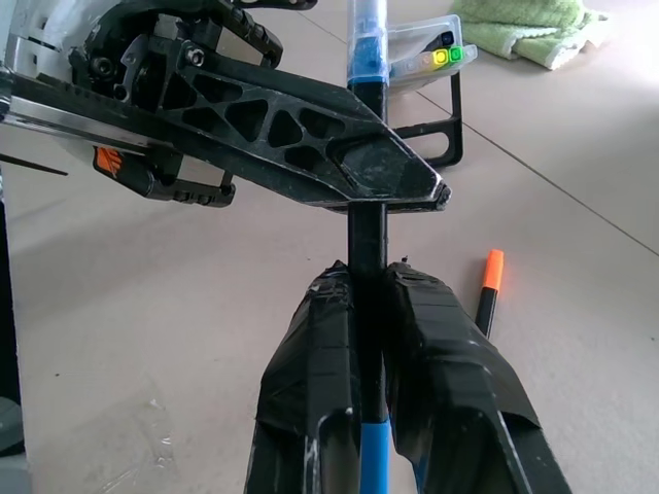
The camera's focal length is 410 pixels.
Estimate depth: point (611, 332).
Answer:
8.9 inches
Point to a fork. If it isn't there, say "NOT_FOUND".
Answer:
NOT_FOUND
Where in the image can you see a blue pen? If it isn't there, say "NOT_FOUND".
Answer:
(369, 63)
